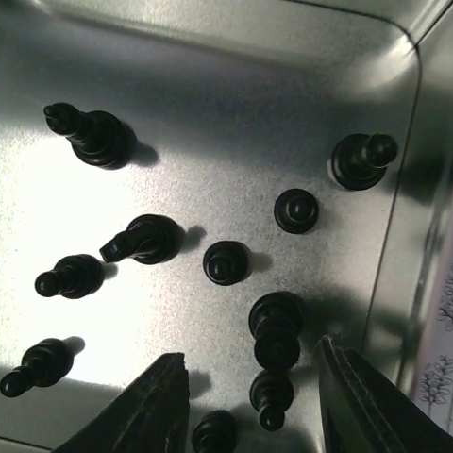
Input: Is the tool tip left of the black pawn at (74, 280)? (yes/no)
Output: No.
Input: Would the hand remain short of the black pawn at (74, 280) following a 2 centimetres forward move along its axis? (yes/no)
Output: Yes.
